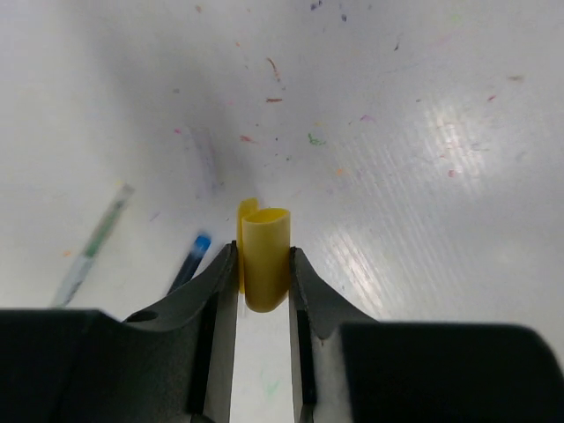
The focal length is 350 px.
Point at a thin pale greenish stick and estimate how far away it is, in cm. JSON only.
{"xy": [92, 240], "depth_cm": 22.9}
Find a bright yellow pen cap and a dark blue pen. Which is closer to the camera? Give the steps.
Bright yellow pen cap: at (264, 251), depth ≈ 13.4 cm
Dark blue pen: at (189, 261), depth ≈ 22.1 cm
Comparison: 13.4 < 22.1
Answer: bright yellow pen cap
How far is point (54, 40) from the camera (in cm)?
19.7
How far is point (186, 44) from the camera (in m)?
0.188
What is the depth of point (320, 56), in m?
0.182
